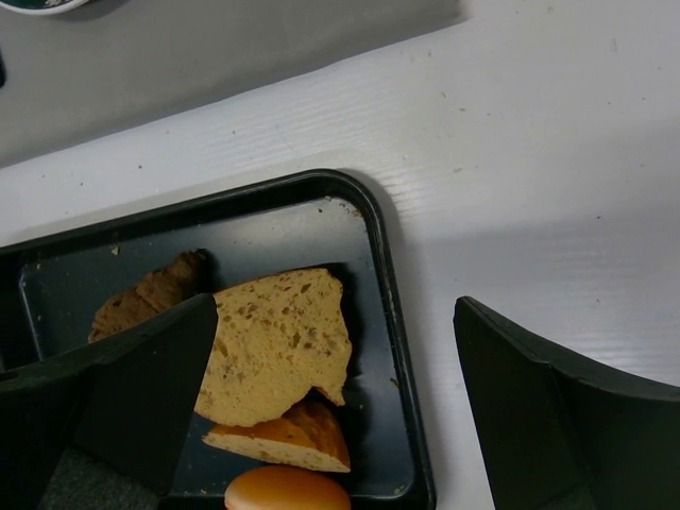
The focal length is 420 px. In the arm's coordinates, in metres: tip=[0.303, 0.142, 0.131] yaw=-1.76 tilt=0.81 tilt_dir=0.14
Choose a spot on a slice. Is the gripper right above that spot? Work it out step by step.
Slice: at (282, 345)
Where the gripper would land: (392, 267)
Error right in the picture ≈ -0.063 m
Error up in the picture ≈ -0.049 m
Picture right, in the arm's axes = (cos(yaw), sin(yaw)) = (cos(-1.76), sin(-1.76)) = (-0.188, -0.982)
Picture up, in the arm's axes = (-sin(yaw), cos(yaw)) = (0.982, -0.188)
Move = error right × picture right + error up × picture up = -0.063 × (-0.188, -0.982) + (-0.049) × (0.982, -0.188) = (-0.036, 0.071) m
Target = tip + move = (0.303, 0.142) + (-0.036, 0.071) = (0.267, 0.213) m
Length of the move = √((-0.036)² + 0.071²) = 0.080 m
Lined up (within 0.02 m)? 0.080 ≥ 0.02, so no
